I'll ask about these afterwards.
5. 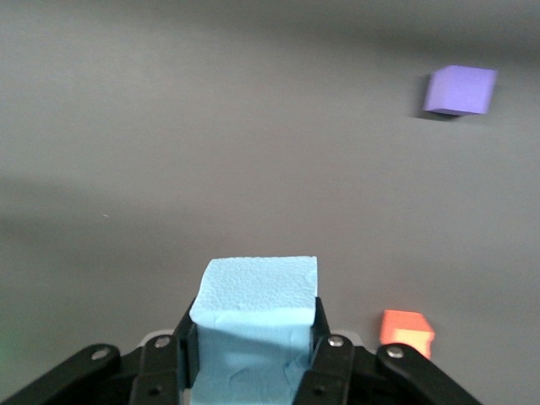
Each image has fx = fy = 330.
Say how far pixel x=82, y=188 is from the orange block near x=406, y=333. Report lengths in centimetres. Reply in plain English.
Close to 62.3 cm.
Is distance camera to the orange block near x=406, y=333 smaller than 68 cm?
yes
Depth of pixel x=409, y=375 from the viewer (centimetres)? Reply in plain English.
Maybe 9.5 cm.
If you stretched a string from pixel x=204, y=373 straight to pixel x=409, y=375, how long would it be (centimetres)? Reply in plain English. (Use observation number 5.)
I'd say 8.1 cm.
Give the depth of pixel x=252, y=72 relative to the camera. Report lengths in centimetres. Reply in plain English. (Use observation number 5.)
53.4 cm.
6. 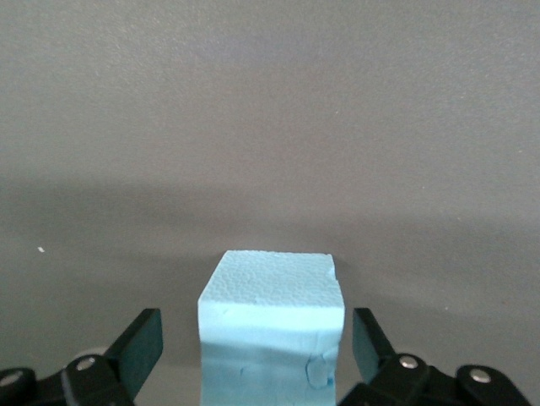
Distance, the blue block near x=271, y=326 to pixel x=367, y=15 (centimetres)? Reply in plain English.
That's roughly 15.0 cm.
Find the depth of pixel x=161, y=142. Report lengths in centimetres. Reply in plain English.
That's 17.5 cm.
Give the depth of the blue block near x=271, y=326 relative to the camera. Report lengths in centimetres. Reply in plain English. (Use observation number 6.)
The blue block near x=271, y=326 sits about 12.6 cm away.
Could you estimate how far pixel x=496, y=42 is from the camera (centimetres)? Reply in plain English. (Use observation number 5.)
49.8 cm or so.
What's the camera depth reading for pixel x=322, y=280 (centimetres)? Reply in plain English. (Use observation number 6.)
I'd estimate 14.9 cm.
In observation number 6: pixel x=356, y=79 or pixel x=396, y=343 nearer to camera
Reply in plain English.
pixel x=356, y=79
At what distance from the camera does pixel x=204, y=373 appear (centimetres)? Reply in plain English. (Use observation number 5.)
About 13.4 cm from the camera.
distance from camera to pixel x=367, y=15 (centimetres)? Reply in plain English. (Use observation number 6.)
I'd estimate 15.8 cm.
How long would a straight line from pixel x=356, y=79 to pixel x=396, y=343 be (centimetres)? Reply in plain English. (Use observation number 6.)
roughly 15.0 cm
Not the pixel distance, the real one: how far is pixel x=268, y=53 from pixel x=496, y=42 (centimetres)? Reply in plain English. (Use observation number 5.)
35.3 cm
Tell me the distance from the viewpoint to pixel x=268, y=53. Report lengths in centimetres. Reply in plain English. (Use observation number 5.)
52.6 cm.
